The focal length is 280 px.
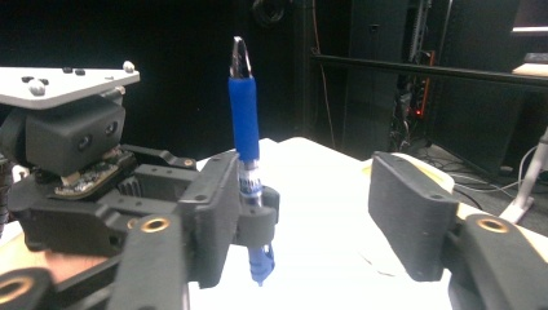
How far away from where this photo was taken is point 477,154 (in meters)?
1.584

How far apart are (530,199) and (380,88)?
91.3 cm

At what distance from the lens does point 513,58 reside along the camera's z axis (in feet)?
4.550

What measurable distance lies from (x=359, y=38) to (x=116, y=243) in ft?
4.633

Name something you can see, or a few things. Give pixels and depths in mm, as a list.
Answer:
- pen (243, 129): 127 mm

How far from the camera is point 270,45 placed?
1.368m

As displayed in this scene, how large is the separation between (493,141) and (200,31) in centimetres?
156.0

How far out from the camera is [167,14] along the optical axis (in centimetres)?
105.8

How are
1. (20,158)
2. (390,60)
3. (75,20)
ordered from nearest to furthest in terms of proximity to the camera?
1. (20,158)
2. (75,20)
3. (390,60)

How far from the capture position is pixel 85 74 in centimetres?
14.4

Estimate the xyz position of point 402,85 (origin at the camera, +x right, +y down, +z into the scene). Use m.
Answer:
(0.871, -0.467, 1.895)

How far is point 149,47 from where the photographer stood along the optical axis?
1.052m

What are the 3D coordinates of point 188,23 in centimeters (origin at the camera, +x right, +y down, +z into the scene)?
(-34.2, -52.2, 111.4)

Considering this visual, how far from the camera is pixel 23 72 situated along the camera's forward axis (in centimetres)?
14.0

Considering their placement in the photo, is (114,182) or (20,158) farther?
(114,182)

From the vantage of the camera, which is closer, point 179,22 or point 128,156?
point 128,156

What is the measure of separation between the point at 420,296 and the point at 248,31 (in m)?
1.255

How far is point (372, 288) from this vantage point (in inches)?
11.72
